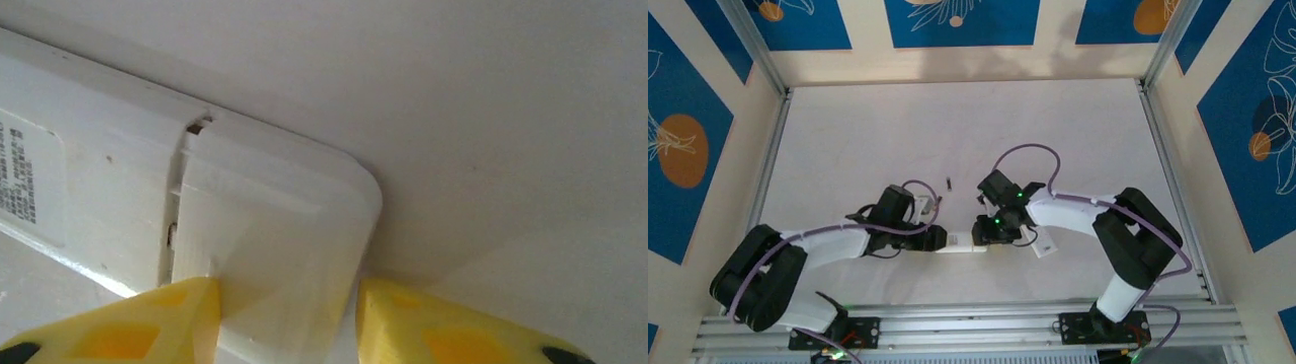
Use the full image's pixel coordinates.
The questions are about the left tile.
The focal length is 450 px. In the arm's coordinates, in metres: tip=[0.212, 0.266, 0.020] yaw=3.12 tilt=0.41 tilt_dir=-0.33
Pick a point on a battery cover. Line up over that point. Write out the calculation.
Battery cover: at (263, 229)
Where the gripper would land: (289, 297)
Gap right in the picture ~ -0.002 m
Gap up in the picture ~ 0.020 m
Picture right, in the arm's axes = (cos(yaw), sin(yaw)) = (cos(3.12), sin(3.12)) = (-1.000, 0.022)
Picture up, in the arm's axes = (-sin(yaw), cos(yaw)) = (-0.022, -1.000)
Move = gap right * picture right + gap up * picture up = -0.002 * (-1.000, 0.022) + 0.020 * (-0.022, -1.000) = (0.002, -0.020) m
Target = tip + move = (0.212, 0.266) + (0.002, -0.020) = (0.214, 0.246) m
Length of the move = sqrt(0.002**2 + (-0.020)**2) = 0.02010 m
Lined up before moving (within 0.02 m)? 0.02010 >= 0.02, so no
